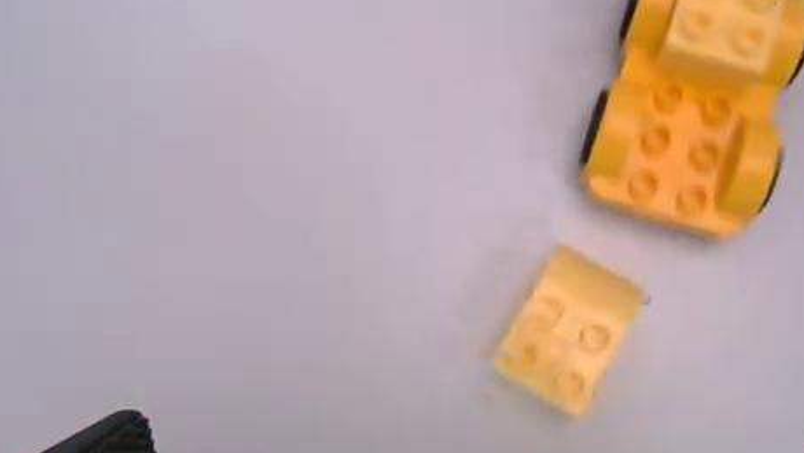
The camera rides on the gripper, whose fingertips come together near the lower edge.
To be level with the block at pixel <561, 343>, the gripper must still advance 9.6 cm.
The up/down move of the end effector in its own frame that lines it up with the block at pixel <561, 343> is 5.8 cm down.
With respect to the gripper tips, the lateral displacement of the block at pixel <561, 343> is 2.4 cm right.
